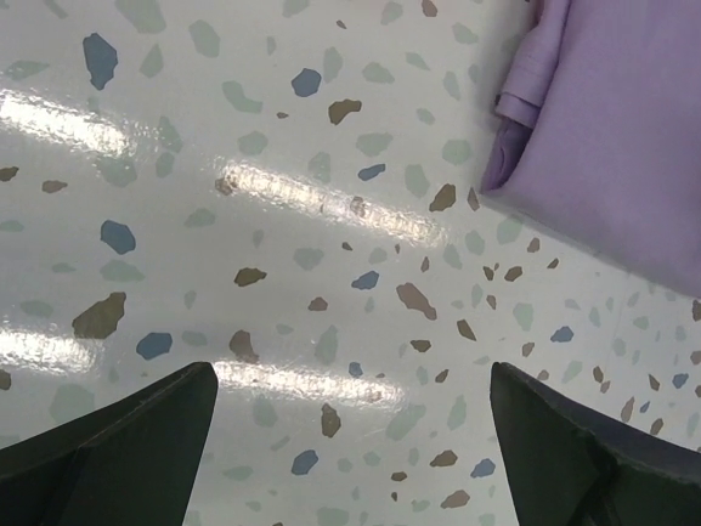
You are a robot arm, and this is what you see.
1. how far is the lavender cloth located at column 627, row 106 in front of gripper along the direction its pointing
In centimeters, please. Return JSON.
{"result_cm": 19}
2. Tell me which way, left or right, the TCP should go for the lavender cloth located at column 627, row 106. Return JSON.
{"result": "right"}
